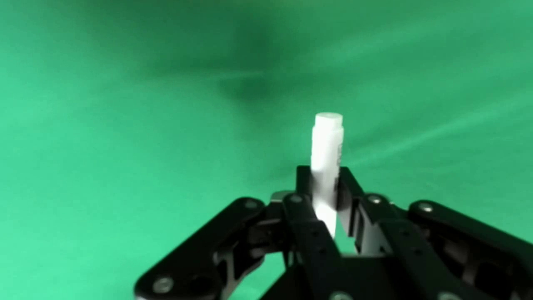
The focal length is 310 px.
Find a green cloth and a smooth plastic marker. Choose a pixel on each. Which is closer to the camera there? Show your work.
Green cloth: at (165, 94), depth: about 23.6 cm
Smooth plastic marker: at (328, 129), depth: about 14.8 cm
Compare the depths: 14.8 < 23.6
Answer: smooth plastic marker
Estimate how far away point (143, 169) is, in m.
0.25
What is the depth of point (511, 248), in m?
0.10
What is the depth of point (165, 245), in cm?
27.9
